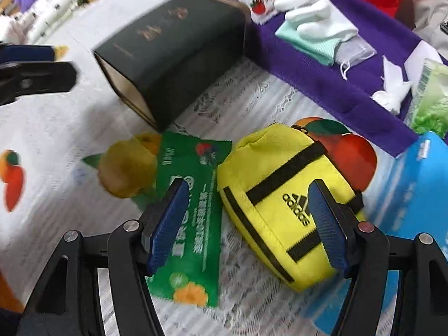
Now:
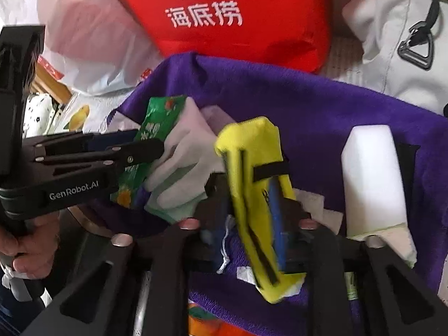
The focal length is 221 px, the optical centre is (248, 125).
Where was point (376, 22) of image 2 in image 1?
[430, 10]
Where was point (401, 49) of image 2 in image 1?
[442, 25]
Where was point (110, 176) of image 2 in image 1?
moved
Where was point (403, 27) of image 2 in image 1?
[445, 16]
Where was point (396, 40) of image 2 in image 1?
[439, 21]
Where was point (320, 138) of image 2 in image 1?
[392, 51]
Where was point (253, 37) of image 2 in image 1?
out of view
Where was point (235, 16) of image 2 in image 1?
out of view
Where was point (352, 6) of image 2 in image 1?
out of view
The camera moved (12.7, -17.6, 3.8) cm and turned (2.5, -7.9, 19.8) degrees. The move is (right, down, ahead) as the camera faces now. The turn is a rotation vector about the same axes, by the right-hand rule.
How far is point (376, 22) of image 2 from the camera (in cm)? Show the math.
Match in image 1: (430, 10)
Lens distortion: too large to triangulate
Estimated depth ≈ 16.2 cm
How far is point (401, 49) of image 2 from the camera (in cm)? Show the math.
Match in image 1: (442, 25)
Lens distortion: too large to triangulate
Estimated depth ≈ 14.5 cm
